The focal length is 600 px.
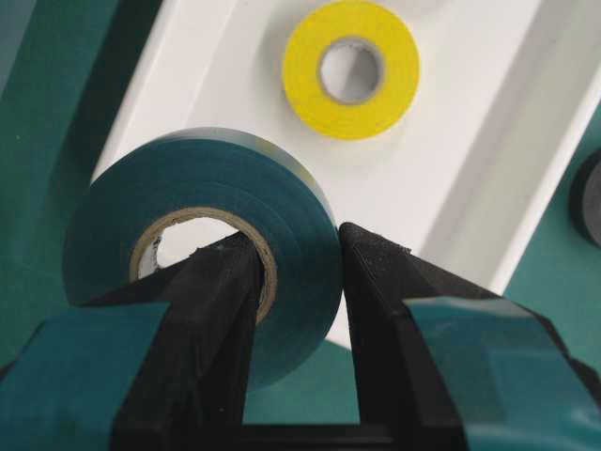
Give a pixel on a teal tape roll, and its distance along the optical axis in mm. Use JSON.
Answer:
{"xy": [302, 249], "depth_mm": 152}

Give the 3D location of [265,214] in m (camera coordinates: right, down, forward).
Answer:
(-0.007, -0.001, 0.148)

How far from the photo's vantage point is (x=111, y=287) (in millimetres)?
154

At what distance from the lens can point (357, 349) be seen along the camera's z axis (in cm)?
14.0

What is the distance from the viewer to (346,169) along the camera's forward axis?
35.1cm

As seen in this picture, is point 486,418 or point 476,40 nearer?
point 486,418

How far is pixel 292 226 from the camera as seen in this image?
15.0 centimetres

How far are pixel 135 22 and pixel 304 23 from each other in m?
0.098

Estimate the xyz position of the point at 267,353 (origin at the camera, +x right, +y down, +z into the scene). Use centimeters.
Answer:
(-0.7, 3.6, 16.2)

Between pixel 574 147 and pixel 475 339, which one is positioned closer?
pixel 475 339

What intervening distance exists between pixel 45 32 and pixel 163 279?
28.1cm

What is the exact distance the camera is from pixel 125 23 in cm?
34.0

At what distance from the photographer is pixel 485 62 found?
341 mm

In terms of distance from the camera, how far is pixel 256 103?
0.345 metres

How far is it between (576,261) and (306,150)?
175 millimetres

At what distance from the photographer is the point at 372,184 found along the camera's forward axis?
35.2 centimetres

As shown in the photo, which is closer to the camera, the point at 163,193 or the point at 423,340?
the point at 423,340
